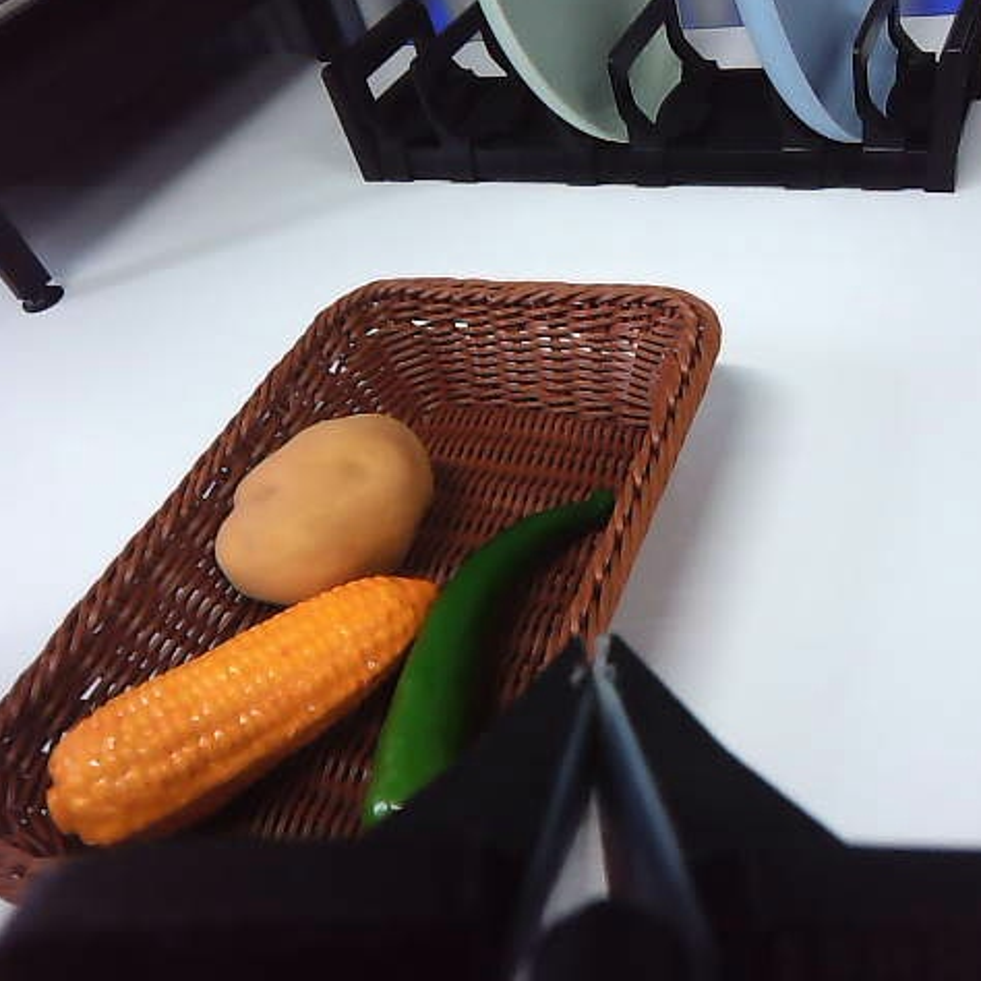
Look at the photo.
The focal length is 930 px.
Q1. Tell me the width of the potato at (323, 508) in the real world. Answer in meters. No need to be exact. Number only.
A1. 0.09

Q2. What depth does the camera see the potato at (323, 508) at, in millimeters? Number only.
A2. 349

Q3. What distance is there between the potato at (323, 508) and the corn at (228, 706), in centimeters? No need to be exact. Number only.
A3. 8

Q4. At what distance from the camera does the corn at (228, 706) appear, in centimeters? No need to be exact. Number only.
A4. 31

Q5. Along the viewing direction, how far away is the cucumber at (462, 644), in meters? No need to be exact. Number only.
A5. 0.32

